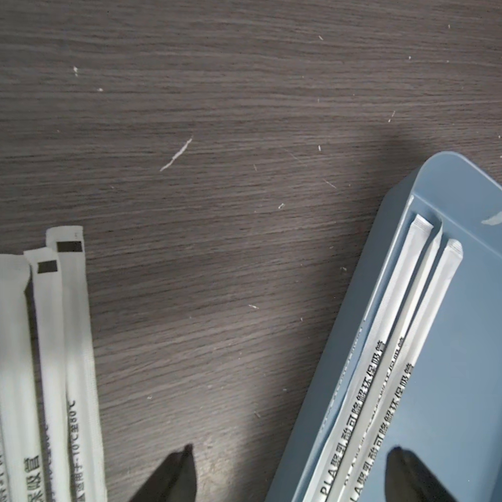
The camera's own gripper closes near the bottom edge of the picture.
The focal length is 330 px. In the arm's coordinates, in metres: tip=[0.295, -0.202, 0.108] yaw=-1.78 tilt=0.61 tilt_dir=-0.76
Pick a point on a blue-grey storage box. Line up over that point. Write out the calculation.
Blue-grey storage box: pixel (495, 403)
Where the gripper would land: (223, 393)
Gap right in the picture ≈ 0.198 m
Gap up in the picture ≈ -0.024 m
Picture right, in the arm's axes = (cos(yaw), sin(yaw)) = (cos(-1.78), sin(-1.78)) = (-0.208, -0.978)
Picture up, in the arm's axes = (-sin(yaw), cos(yaw)) = (0.978, -0.208)
Move = gap right * picture right + gap up * picture up = 0.198 * (-0.208, -0.978) + (-0.024) * (0.978, -0.208) = (-0.065, -0.189) m
New position = tip + move = (0.295, -0.202) + (-0.065, -0.189) = (0.230, -0.391) m
Distance to move = sqrt((-0.065)^2 + (-0.189)^2) = 0.200 m
Already lined up (within 0.02 m)? 0.200 >= 0.02, so no
